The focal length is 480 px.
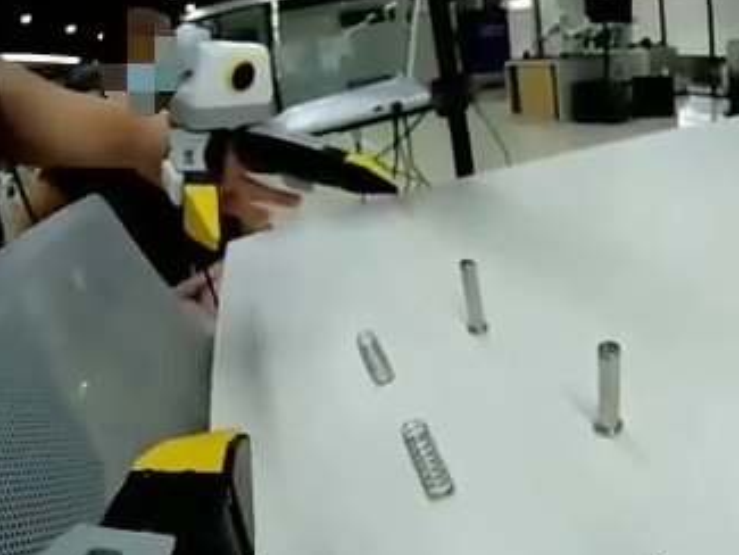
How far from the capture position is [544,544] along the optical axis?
18.6cm

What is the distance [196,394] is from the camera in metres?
0.383

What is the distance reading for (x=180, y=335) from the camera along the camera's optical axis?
421 millimetres

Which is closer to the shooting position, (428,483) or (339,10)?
(428,483)

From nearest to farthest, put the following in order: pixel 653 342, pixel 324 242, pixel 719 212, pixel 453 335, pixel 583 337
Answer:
pixel 653 342 < pixel 583 337 < pixel 453 335 < pixel 719 212 < pixel 324 242

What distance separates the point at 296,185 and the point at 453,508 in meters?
0.283

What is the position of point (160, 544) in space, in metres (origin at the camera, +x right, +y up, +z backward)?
(-0.057, -0.065, -0.099)

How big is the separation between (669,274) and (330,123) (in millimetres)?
463

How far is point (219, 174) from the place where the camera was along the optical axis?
0.362 m

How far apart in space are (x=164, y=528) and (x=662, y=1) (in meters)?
6.603

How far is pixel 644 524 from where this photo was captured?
0.175 meters

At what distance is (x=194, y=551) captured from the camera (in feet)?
0.319

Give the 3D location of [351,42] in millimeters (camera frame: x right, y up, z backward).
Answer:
(-345, 2778, -5324)

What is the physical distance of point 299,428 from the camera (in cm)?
30.8

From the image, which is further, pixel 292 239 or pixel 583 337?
pixel 292 239

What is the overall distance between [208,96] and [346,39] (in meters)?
5.673

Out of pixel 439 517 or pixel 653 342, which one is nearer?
pixel 439 517

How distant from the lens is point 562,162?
75.7 centimetres

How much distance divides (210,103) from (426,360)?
248mm

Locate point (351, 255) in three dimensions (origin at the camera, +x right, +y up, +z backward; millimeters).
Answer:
(-22, 25, -568)

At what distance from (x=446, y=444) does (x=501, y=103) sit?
19.807 ft

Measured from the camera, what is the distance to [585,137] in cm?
416.0

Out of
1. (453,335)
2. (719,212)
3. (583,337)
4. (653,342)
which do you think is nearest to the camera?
(653,342)
